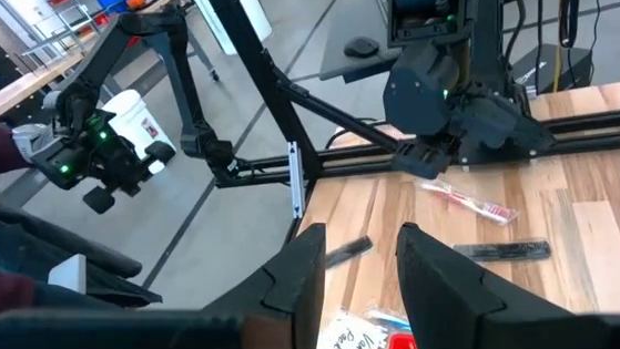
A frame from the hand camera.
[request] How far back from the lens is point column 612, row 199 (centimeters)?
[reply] 48 cm.
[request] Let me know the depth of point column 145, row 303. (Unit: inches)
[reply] 53 in.
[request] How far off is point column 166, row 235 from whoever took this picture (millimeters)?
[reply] 2336 mm.
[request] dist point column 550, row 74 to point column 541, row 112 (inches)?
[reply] 40 in.
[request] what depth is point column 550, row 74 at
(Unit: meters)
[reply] 1.43 m.
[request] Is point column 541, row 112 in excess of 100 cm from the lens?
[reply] No.
